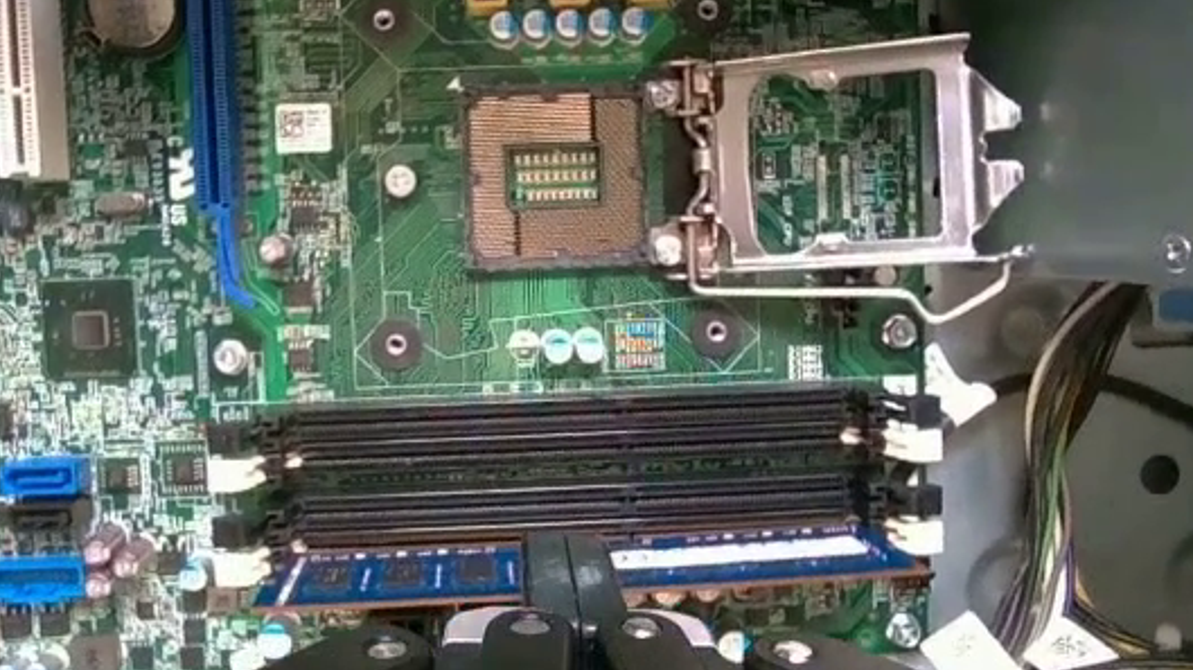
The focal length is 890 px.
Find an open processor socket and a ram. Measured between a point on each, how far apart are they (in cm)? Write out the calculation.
Open processor socket: at (551, 177), depth ≈ 20.7 cm
Ram: at (389, 576), depth ≈ 19.1 cm
Gap across the image ≈ 9.5 cm
Depth gap = 20.7 - 19.1 = 1.6 cm
Straight-line distance = √(gap across the image² + depth gap²) = √(9.5² + 1.6²) = 9.6 cm
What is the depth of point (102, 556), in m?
0.207
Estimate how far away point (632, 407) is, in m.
0.206
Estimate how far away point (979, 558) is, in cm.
22.3
